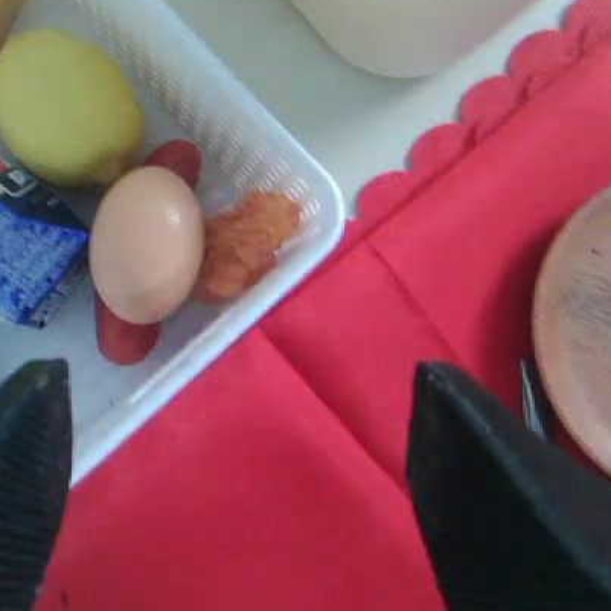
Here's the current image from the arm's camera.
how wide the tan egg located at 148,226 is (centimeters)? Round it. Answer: roughly 4 centimeters
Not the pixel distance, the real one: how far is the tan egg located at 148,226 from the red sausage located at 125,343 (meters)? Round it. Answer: roughly 0.06 meters
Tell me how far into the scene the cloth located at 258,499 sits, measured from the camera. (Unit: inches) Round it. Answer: roughly 12 inches
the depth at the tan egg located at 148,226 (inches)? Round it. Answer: roughly 10 inches
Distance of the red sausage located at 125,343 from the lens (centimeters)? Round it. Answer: roughly 29 centimeters
